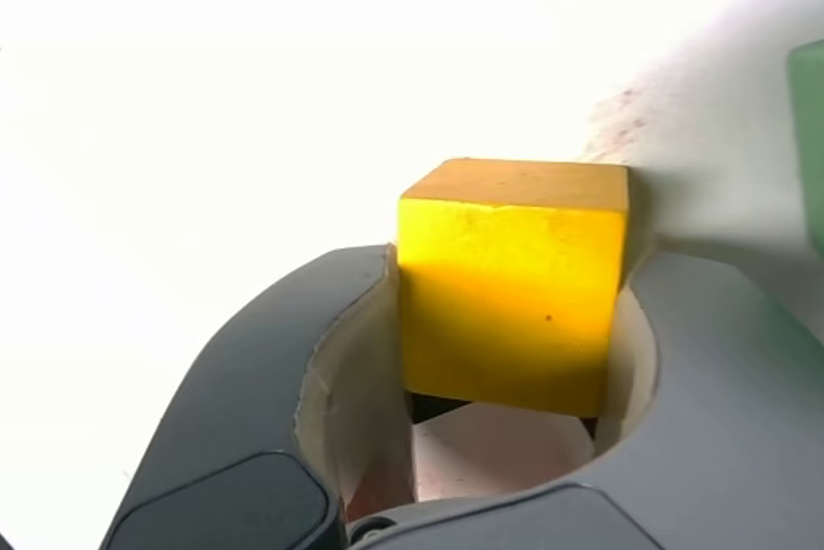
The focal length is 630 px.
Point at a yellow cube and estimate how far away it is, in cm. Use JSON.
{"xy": [510, 246], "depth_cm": 10.6}
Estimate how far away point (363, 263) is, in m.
0.11
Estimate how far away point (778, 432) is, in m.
0.07
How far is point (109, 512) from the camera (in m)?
0.24
